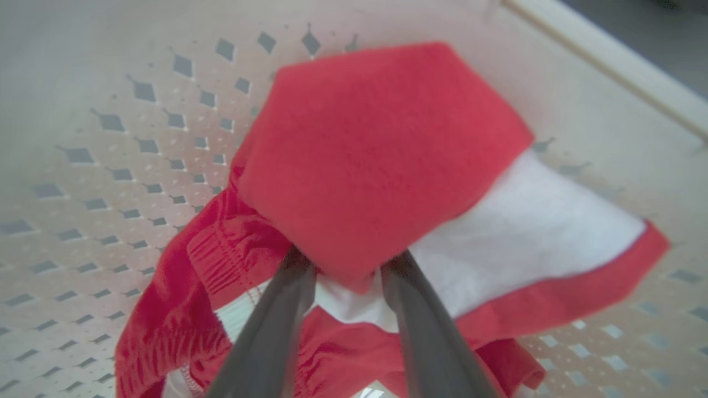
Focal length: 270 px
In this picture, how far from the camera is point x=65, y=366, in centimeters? approx. 12.2 centimeters
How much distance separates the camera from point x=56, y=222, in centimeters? approx. 9.3 centimeters
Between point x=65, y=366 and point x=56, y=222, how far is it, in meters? approx. 0.088 meters
